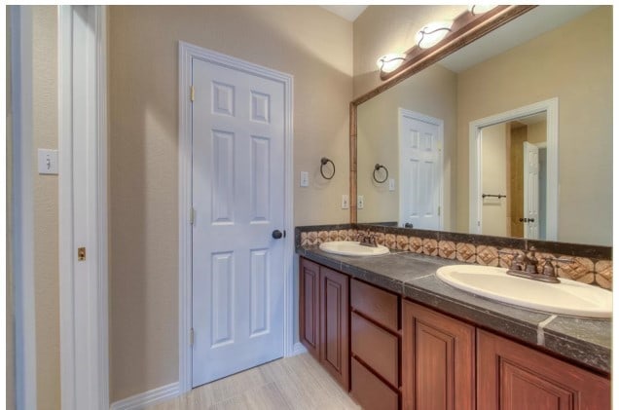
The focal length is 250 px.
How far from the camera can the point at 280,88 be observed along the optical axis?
1.76 m

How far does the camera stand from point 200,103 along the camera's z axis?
1490mm

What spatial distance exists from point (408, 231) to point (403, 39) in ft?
4.14

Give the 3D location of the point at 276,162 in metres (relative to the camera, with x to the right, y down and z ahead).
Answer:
(-0.23, -0.30, 1.73)

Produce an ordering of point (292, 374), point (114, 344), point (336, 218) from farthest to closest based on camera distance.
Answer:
point (336, 218) > point (292, 374) > point (114, 344)

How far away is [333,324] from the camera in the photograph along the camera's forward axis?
1.46m

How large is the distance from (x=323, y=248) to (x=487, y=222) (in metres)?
0.92

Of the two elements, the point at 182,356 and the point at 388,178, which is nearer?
the point at 182,356

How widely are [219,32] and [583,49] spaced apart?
1787mm

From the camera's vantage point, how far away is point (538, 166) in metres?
1.09

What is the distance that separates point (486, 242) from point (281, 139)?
4.41 feet

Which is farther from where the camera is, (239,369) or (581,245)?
(239,369)

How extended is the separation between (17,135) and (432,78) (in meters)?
1.78

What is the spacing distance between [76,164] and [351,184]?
1.66 meters

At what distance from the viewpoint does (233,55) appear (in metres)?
1.59

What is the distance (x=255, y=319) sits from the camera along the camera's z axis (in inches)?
66.4

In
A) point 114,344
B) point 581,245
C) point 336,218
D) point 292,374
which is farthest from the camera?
point 336,218

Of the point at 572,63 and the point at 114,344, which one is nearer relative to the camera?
the point at 572,63

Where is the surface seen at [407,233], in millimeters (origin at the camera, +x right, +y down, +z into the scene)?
(644, 186, 1647)

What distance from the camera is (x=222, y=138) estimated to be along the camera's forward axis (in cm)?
156

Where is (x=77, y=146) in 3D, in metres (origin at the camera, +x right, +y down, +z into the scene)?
(-0.97, -0.24, 1.04)

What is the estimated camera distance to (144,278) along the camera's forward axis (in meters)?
1.36

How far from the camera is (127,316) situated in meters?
1.32
